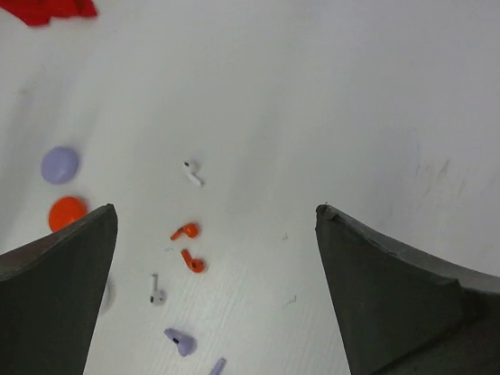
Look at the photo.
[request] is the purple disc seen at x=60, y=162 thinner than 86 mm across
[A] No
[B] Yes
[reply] B
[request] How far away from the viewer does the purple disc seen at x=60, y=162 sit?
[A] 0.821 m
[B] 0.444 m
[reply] B
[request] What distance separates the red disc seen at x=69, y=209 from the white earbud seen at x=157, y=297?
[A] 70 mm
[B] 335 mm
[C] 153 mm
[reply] C
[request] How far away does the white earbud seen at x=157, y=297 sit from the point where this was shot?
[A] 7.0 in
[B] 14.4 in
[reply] B
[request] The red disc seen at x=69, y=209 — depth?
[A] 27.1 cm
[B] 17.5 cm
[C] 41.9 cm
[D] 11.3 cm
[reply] C
